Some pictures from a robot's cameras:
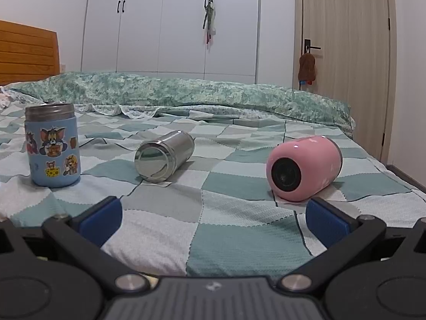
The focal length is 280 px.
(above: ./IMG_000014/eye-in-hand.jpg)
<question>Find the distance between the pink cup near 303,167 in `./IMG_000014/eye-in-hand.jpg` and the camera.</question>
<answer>About 34.6 centimetres</answer>
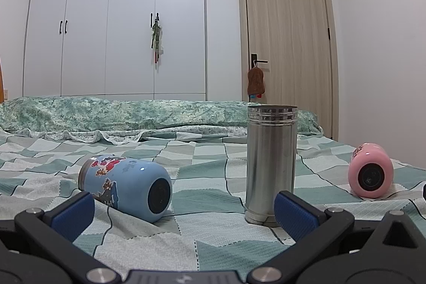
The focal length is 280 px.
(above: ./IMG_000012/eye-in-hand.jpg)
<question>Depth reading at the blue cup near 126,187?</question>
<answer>About 32.8 centimetres</answer>
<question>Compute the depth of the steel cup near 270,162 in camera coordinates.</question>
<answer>About 32.4 centimetres</answer>
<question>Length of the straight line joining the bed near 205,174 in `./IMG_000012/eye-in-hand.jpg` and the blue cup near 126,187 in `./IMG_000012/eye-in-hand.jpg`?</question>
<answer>About 29.3 centimetres</answer>
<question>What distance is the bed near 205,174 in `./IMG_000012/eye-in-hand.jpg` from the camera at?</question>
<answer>About 59.6 centimetres</answer>
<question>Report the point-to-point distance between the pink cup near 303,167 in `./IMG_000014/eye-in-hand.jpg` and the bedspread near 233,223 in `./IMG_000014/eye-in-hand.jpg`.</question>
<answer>About 12.2 centimetres</answer>
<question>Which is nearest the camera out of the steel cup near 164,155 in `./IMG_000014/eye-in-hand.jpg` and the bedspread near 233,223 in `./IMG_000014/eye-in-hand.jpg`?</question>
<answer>The bedspread</answer>
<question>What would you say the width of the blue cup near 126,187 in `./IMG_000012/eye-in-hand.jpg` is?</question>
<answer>About 7.0 centimetres</answer>
